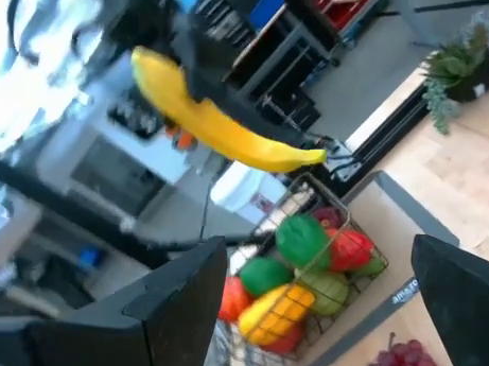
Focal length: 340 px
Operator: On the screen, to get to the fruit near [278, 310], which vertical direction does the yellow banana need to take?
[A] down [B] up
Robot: [A] down
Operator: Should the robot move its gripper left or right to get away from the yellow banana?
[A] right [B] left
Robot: [A] right
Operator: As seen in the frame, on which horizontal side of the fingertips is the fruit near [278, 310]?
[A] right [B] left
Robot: [B] left
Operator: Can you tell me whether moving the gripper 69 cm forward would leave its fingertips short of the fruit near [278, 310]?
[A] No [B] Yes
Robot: [A] No
